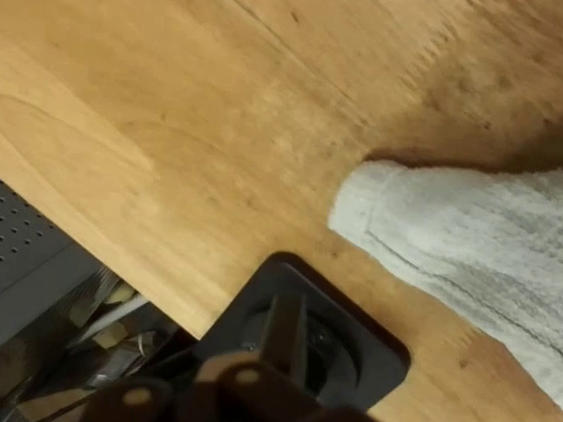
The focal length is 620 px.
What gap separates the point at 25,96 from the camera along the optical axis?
0.931ft

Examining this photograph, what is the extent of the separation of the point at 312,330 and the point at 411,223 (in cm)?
7.2

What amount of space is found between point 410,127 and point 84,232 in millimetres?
173

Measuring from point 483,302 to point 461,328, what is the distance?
2.4cm

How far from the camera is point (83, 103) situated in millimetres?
271

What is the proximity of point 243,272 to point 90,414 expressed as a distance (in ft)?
0.56

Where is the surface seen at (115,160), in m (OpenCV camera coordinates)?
(-0.071, -0.021, 0.278)

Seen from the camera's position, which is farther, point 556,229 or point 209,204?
point 209,204

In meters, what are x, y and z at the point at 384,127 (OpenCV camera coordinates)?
(0.036, -0.029, 0.214)

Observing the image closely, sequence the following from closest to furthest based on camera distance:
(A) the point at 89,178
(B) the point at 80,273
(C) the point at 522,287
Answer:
1. (C) the point at 522,287
2. (A) the point at 89,178
3. (B) the point at 80,273

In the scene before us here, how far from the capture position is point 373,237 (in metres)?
0.22

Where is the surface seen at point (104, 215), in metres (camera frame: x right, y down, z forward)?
(-0.080, 0.002, 0.297)

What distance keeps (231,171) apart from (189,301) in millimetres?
78

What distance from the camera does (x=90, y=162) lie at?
0.936 feet

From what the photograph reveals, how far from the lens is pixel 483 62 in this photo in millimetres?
190

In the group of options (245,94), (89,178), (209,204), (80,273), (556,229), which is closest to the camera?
(556,229)

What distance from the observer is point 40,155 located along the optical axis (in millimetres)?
296

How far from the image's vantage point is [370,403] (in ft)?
0.87

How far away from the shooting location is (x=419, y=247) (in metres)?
0.22

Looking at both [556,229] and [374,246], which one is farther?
[374,246]

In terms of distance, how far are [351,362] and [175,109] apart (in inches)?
4.92

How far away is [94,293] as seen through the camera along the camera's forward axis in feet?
4.85

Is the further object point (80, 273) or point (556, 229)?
point (80, 273)
